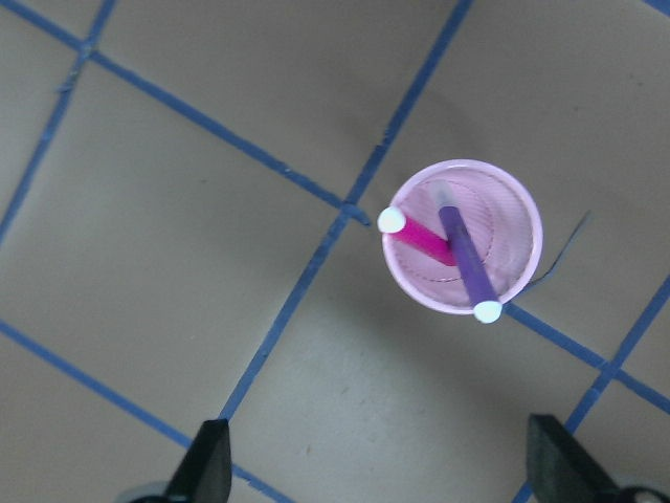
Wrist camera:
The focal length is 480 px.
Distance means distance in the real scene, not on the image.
Query: What is the distance between pixel (551, 377) and pixel (164, 42), measured point to point?
Result: It's about 44.1 cm.
Query: What is the distance between pixel (178, 454) and pixel (612, 402), measured point to point?
Result: It's about 38.2 cm.
Query: What is the distance between pixel (355, 271) and pixel (238, 193), measured point to point?
Result: It's about 12.4 cm.
Query: What depth would a depth sensor at the camera report for pixel (238, 193)?
Result: Close to 42.6 cm.
Query: How far off is pixel (54, 146) from whoever took this picture?
Result: 44.1 cm or so.
